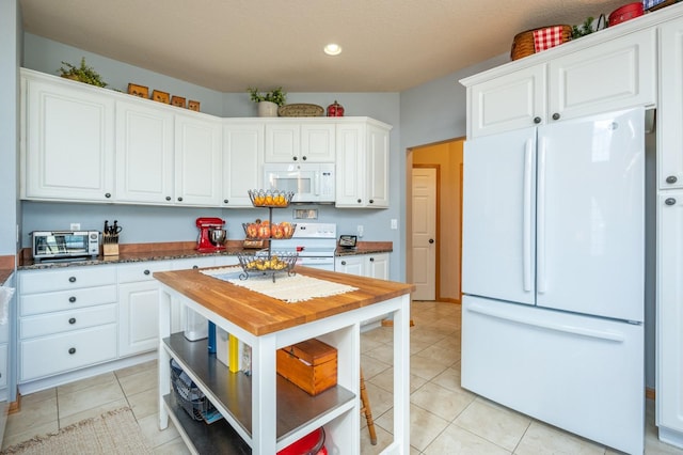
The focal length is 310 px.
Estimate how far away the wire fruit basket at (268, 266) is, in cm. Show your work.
Edge pixels: (237, 257), (298, 259)
True size: about 30.3 cm
Apparent size = sqrt((298 - 237)^2 + (259 - 257)^2) = 61 px
Depth = focal length * true size / apparent size = 310 * 30.3 / 61 = 154.0 cm
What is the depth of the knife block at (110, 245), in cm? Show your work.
Edge pixels: (110, 234), (110, 256)
True size: about 19.2 cm
Apparent size = 256 - 234 = 22 px
Depth = focal length * true size / apparent size = 310 * 19.2 / 22 = 270.5 cm
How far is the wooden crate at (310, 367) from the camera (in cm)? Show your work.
Edge pixels: (276, 367), (337, 367)
True size: about 25.3 cm
Apparent size = 337 - 276 = 61 px
Depth = focal length * true size / apparent size = 310 * 25.3 / 61 = 128.6 cm
